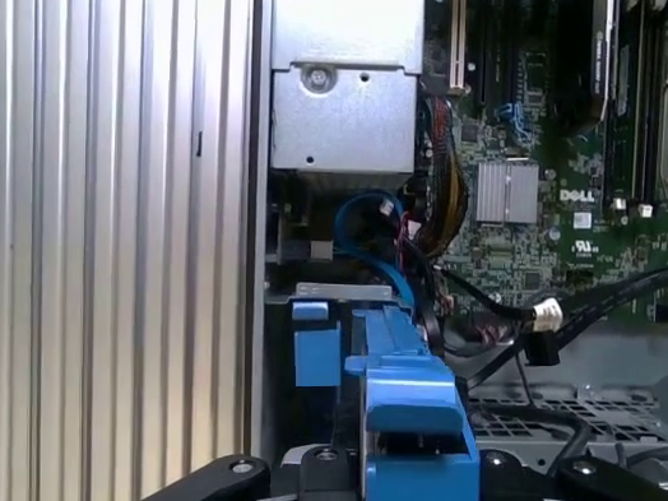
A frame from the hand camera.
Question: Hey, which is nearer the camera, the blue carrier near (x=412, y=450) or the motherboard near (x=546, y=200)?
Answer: The blue carrier.

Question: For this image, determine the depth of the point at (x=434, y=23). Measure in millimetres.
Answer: 357 mm or so.

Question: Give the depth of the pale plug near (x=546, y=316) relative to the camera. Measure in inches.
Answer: Around 9.6 in.

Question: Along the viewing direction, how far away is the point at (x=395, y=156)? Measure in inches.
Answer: About 8.7 in from the camera.

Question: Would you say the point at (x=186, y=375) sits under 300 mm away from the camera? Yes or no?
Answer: No

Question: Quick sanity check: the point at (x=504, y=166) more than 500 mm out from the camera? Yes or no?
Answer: No

